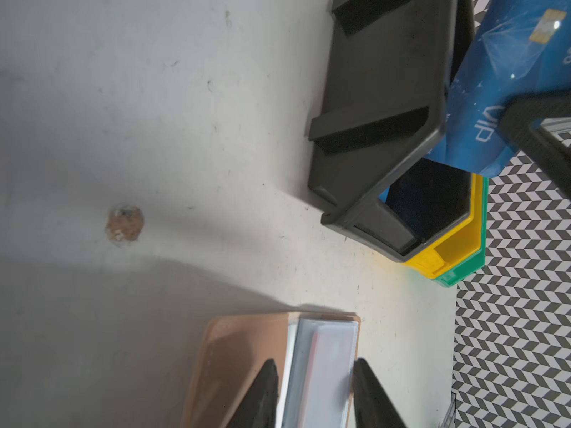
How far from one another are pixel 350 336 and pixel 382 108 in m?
0.150

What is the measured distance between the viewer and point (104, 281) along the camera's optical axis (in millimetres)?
80

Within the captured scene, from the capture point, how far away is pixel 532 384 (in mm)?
538

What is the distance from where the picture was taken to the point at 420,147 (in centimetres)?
10.8

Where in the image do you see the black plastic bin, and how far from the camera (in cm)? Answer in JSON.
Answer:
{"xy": [380, 93], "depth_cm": 13.4}

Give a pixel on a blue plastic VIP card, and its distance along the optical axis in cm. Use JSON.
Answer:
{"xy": [520, 88], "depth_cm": 12.6}

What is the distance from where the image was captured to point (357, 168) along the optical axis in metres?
0.132

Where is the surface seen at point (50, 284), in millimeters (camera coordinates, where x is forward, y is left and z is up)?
(71, 66, -19)

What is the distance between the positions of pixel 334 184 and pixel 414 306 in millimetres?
293

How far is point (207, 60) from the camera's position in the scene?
107 millimetres

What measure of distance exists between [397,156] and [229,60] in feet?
0.290

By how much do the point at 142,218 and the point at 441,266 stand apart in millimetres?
307

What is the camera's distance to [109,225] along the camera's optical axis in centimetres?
8.2

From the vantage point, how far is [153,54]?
0.092 m

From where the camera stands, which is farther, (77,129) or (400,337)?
(400,337)

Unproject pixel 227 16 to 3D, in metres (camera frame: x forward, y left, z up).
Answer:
(0.114, 0.025, 0.082)

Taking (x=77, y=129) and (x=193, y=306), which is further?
(x=193, y=306)

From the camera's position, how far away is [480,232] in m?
0.274

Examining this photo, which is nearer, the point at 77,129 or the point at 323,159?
the point at 77,129
